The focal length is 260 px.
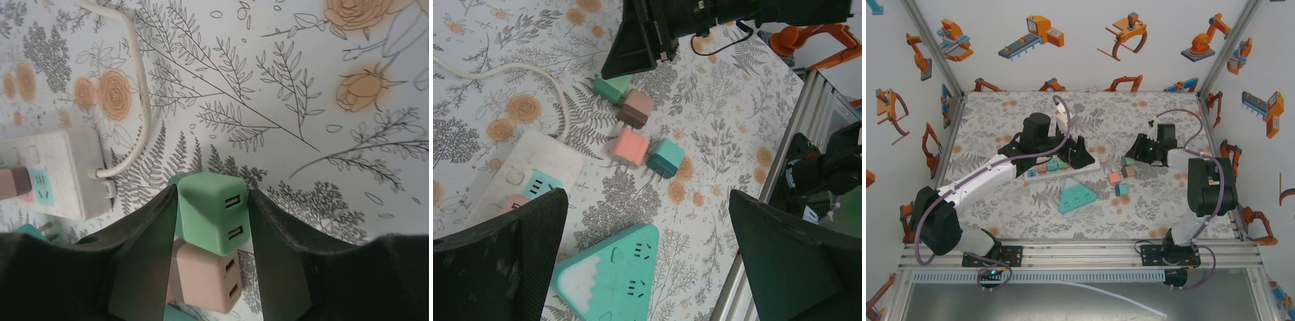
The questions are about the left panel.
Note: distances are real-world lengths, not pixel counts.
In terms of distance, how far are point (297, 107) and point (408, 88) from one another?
1.87 inches

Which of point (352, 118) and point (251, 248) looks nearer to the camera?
point (352, 118)

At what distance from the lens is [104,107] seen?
0.221 metres

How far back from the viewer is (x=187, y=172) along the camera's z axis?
0.183m

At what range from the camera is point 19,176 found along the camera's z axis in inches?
9.83

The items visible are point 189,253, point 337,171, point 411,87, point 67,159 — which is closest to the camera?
point 411,87

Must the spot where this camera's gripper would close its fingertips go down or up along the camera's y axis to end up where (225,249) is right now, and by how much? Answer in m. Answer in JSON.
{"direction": "down", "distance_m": 0.029}

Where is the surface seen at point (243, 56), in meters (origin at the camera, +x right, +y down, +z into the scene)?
(0.016, -0.058, 0.147)

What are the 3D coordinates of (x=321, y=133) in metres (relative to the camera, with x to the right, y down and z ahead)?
(0.054, -0.013, 0.134)

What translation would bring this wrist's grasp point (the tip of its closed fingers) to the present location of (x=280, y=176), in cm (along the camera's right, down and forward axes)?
(3.9, -1.0, 0.1)

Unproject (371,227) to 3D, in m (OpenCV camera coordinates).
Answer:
(0.077, 0.034, 0.130)

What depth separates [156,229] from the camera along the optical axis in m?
0.097

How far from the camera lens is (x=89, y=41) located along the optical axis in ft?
0.703

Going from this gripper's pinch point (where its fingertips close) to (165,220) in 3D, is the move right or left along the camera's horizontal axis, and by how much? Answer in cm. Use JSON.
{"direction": "left", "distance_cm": 2.0}

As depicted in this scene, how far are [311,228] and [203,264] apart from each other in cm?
9.1

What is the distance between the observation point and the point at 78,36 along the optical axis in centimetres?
22.1

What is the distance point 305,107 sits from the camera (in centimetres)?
13.5

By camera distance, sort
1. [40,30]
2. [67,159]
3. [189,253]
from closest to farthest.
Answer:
1. [189,253]
2. [67,159]
3. [40,30]

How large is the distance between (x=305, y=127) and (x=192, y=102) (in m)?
0.074

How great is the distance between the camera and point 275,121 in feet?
0.475

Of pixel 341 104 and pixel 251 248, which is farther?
pixel 251 248

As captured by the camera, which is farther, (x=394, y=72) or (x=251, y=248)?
(x=251, y=248)

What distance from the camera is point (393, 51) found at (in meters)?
0.111

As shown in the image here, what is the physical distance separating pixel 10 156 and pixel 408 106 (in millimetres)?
336

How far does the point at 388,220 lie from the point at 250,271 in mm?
88

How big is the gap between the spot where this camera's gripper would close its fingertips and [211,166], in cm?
2.9

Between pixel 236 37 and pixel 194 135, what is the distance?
0.216 ft
